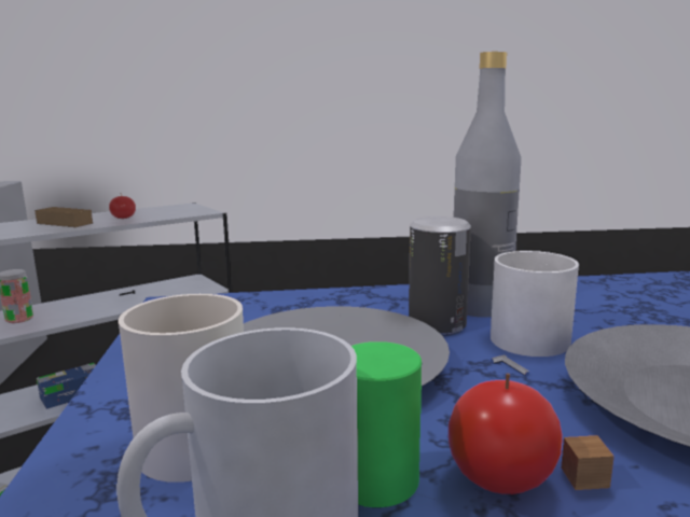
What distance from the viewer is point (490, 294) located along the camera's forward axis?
65.8 centimetres

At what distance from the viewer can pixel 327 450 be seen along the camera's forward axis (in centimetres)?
28.5

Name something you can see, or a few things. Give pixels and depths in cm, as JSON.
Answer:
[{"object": "cube", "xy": [587, 462], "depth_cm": 35.6}, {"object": "bottle", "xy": [487, 183], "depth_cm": 62.5}, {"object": "cylinder", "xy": [387, 422], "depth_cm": 33.8}, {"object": "mug", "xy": [534, 303], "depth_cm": 54.4}]

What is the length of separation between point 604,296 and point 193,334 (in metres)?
0.57

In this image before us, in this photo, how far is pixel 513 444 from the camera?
0.33m

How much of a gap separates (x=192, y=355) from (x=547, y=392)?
1.042 feet

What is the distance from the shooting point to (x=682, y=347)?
0.54 metres

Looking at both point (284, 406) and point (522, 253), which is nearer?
point (284, 406)

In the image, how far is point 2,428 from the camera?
1640 mm

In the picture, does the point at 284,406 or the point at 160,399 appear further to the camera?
the point at 160,399

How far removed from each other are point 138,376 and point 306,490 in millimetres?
150

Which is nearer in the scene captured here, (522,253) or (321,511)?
(321,511)

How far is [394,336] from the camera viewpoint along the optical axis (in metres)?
0.59

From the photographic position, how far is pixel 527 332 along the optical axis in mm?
554

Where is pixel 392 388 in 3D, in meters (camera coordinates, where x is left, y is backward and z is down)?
(-0.028, -0.333, 0.077)

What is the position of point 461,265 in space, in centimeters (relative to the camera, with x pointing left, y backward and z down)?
(-12.4, -59.6, 0.8)

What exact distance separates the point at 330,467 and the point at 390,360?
0.09 metres

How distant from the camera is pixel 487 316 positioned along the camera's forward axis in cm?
66.5
